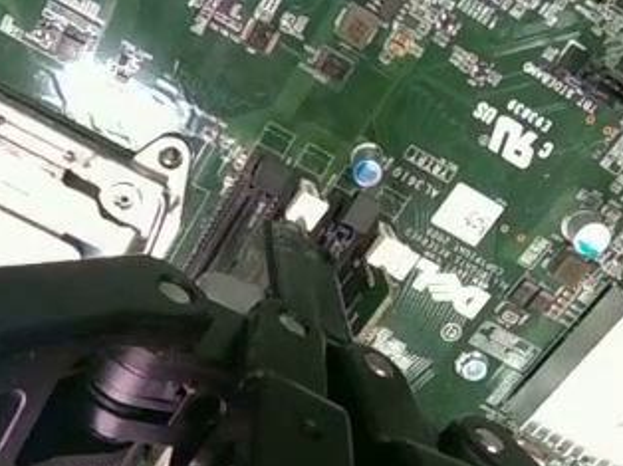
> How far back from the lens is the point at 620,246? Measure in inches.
Around 7.7 in
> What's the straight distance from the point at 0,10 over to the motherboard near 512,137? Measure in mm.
Around 113 mm
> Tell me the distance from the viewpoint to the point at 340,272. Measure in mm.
Around 186 mm
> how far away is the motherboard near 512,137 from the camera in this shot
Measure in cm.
Around 18.2 cm
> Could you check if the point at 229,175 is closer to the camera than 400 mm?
Yep
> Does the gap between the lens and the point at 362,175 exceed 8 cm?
Yep
